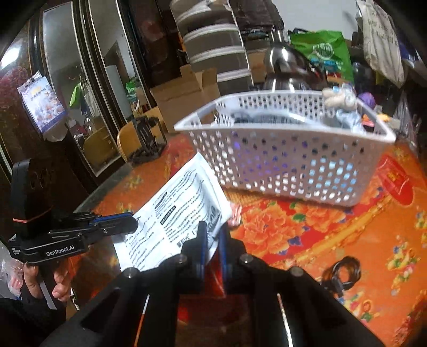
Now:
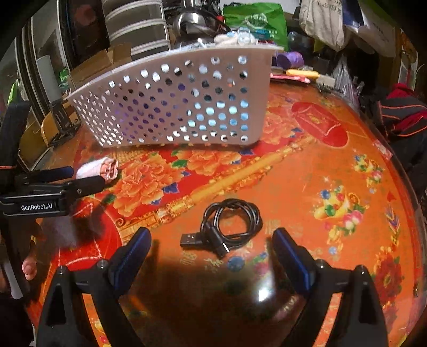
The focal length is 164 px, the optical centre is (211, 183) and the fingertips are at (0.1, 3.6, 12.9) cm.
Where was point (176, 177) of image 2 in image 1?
[298, 230]
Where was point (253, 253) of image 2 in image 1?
[350, 295]
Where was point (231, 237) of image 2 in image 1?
[343, 284]
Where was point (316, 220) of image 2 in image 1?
[388, 271]
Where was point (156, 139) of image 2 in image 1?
[277, 191]
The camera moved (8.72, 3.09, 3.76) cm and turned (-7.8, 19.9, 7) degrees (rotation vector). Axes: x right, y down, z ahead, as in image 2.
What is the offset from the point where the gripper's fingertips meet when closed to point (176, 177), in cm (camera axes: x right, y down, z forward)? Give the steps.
Same point in image 1: (298, 230)
Lens distortion: too large to triangulate
Depth ≈ 18.3 cm
Right of the camera = (x − centre x) × depth ÷ focal length = (176 − 211) × 18.3 ÷ 164 = -3.9 cm
Down from the camera = (y − centre y) × depth ÷ focal length = (177 − 183) × 18.3 ÷ 164 = -0.7 cm
From the fingertips = (right, down, depth) − fingertips = (-3.9, -0.7, 18.3) − (0.1, 3.6, 12.9) = (-4.0, -4.3, 5.4) cm
Would closing now pinch that exact spot? no
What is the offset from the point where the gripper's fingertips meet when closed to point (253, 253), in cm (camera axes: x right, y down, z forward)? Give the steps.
Same point in image 1: (350, 295)
Lens distortion: too large to triangulate
Depth ≈ 12.0 cm
Right of the camera ≈ 3.3 cm
Down from the camera ≈ 5.7 cm
From the fingertips = (right, down, depth) − fingertips = (3.3, 5.7, 12.0) − (0.1, 3.6, 12.9) = (3.2, 2.1, -0.9) cm
Would closing now pinch that exact spot? maybe
